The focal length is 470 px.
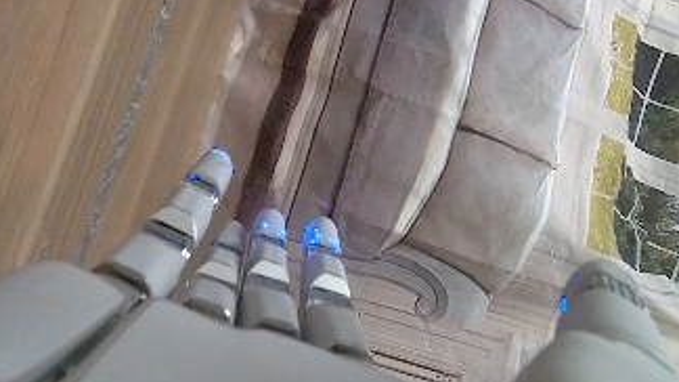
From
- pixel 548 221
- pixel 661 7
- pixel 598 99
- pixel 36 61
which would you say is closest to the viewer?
pixel 36 61

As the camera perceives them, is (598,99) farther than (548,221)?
Yes

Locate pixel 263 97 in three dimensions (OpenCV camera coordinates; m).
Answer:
(-0.100, -0.109, 0.605)

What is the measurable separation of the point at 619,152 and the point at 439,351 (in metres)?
0.354

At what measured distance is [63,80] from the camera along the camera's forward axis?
9.60 inches

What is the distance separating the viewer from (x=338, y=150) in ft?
1.916

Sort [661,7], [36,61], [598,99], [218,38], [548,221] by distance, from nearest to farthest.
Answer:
[36,61], [218,38], [548,221], [598,99], [661,7]

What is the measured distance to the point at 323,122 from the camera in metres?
0.592

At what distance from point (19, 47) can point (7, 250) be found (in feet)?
0.328

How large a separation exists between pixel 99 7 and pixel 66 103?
0.172 feet

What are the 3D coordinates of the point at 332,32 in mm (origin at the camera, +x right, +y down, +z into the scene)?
(-11, -186, 614)

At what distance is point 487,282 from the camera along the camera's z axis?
63.5 cm

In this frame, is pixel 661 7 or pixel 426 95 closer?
pixel 426 95

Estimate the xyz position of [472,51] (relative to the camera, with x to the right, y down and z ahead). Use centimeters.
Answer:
(16.8, -16.2, 61.5)

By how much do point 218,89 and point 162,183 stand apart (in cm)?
16.8

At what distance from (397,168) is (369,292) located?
0.533 feet

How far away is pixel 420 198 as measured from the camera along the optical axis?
58.6 cm

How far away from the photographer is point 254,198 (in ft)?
1.889

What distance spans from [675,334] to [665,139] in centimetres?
27.1

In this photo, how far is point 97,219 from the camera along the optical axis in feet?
1.134

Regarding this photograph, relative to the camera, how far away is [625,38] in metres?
0.718

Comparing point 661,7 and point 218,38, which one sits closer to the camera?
point 218,38

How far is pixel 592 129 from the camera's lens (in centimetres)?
65.6
